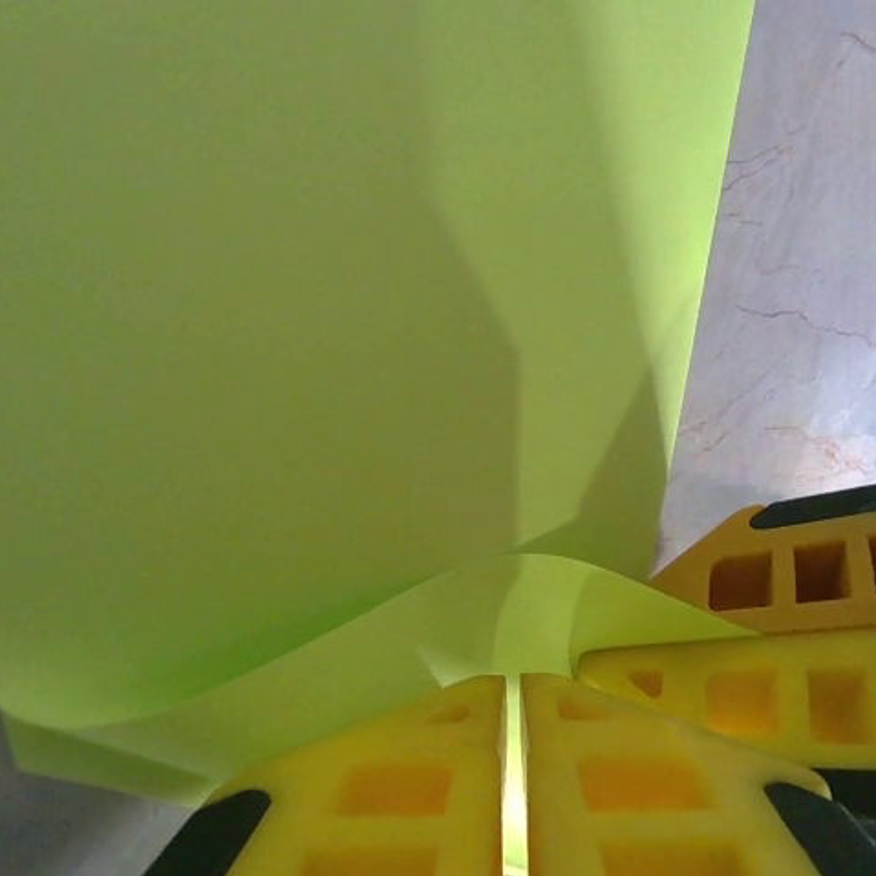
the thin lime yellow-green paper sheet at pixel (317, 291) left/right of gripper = left
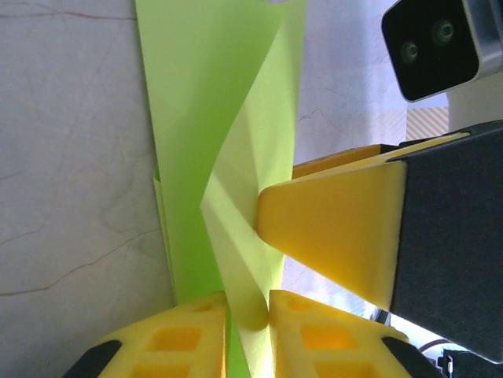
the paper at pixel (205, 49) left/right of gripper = left
